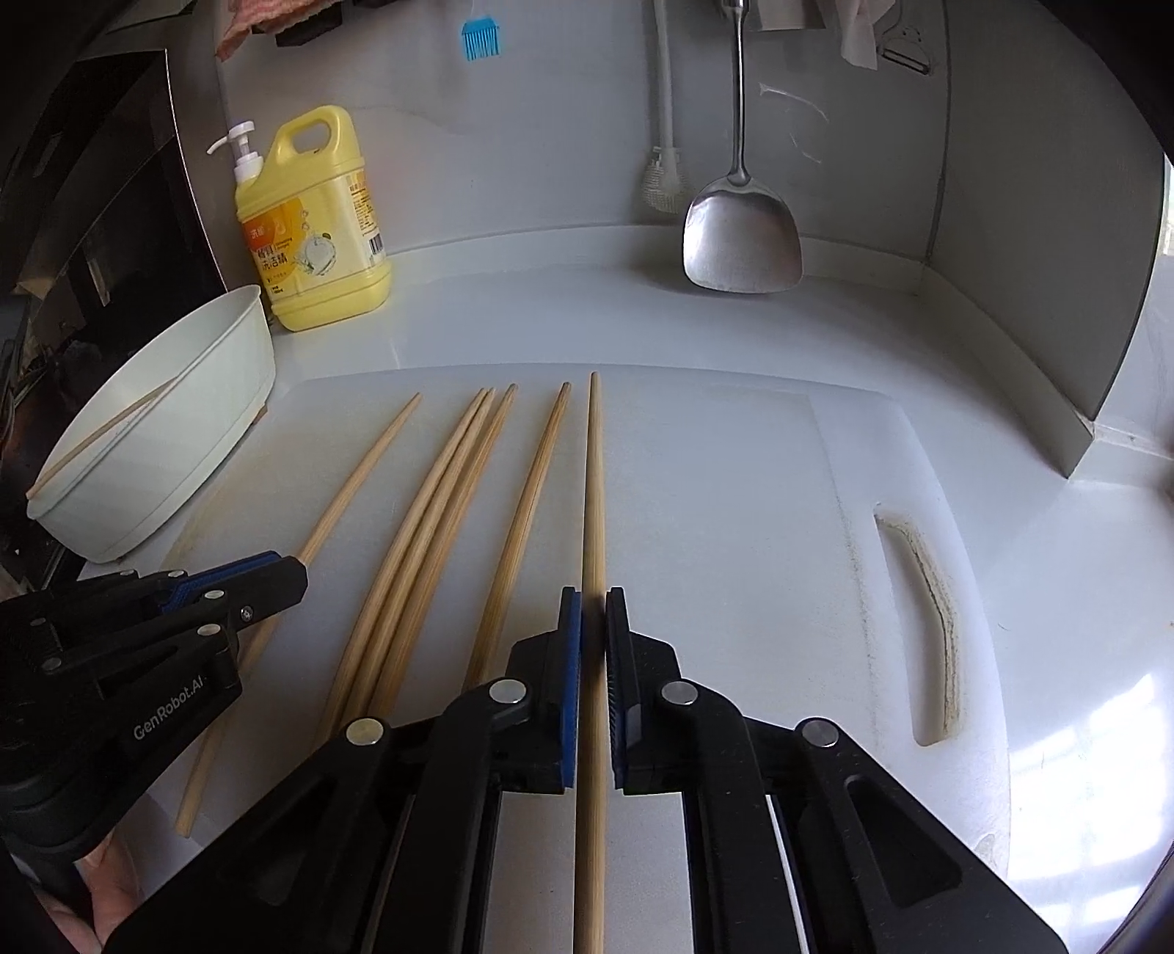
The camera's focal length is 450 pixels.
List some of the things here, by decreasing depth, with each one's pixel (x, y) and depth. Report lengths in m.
1. white brush: [665, 187], 0.314 m
2. yellow detergent bottle: [308, 220], 0.284 m
3. metal spatula: [739, 236], 0.283 m
4. white cutting board: [789, 541], 0.152 m

